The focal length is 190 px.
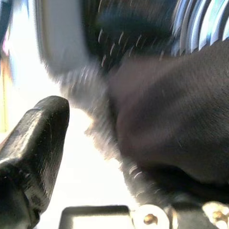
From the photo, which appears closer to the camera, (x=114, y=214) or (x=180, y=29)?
(x=114, y=214)

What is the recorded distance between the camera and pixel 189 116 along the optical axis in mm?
73

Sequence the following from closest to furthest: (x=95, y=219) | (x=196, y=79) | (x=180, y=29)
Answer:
1. (x=95, y=219)
2. (x=196, y=79)
3. (x=180, y=29)

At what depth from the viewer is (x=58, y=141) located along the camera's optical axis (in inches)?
3.06

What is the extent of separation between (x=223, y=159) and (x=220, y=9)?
58.1 centimetres

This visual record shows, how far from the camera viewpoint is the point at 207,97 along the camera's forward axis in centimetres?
6.9

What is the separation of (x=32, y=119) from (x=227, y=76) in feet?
0.232

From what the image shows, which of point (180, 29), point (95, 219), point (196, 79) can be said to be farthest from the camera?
point (180, 29)

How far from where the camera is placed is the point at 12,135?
2.49 inches

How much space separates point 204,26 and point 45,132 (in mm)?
598

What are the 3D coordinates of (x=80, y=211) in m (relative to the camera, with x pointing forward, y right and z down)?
(0.054, -0.010, 0.027)

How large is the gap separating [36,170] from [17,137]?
0.012 meters

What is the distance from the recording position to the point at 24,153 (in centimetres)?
5.8

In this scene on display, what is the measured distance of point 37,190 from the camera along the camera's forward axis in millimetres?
64

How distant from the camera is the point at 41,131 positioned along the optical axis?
0.213ft

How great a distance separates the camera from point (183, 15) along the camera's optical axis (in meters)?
0.548

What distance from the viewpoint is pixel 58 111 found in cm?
7.9

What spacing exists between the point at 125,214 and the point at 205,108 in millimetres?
45

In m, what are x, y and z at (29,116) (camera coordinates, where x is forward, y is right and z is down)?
(0.069, -0.030, 0.001)

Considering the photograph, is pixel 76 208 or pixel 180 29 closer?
pixel 76 208

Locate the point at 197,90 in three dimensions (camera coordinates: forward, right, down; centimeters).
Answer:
(7.2, 3.1, -0.9)

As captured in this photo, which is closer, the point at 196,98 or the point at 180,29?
the point at 196,98
